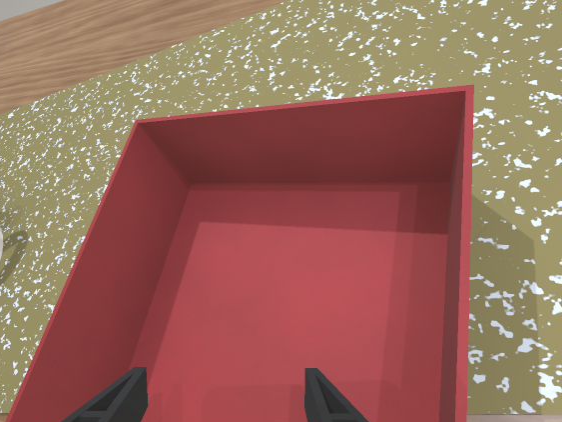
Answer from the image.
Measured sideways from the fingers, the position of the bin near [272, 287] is 0.017 metres to the right.
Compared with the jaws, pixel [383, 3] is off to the right.
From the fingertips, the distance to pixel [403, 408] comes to 0.063 metres.
